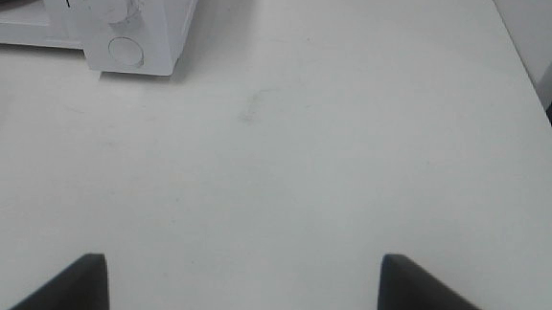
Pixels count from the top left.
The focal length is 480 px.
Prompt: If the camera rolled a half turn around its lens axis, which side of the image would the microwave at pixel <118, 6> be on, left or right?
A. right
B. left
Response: A

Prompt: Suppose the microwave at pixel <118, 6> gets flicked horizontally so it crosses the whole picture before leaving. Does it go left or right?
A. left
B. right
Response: B

